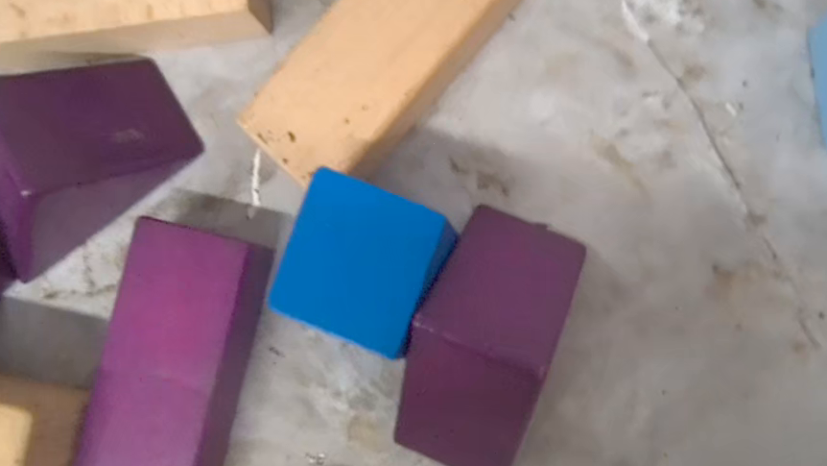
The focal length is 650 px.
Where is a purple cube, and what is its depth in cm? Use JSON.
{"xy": [496, 306], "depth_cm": 13.6}
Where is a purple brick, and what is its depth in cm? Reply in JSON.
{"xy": [87, 134], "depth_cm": 15.3}
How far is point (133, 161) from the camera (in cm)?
15.7
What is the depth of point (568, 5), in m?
0.163
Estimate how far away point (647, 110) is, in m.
0.159
